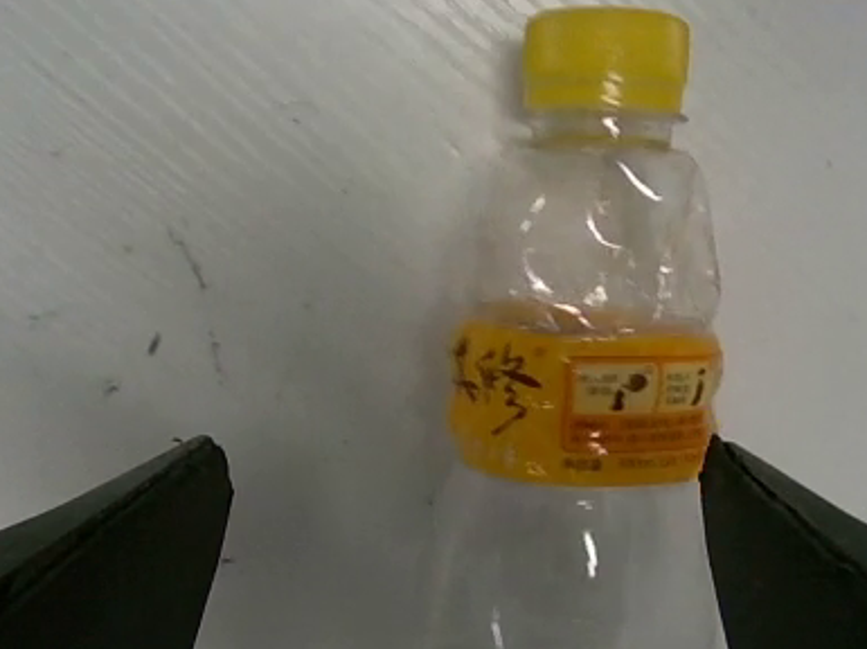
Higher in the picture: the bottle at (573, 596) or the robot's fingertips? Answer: the robot's fingertips
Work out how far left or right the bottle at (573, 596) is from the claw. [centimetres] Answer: 2.5 to the right
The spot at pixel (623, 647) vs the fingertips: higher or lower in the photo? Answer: lower
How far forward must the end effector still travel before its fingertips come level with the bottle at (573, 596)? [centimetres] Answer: 1.7
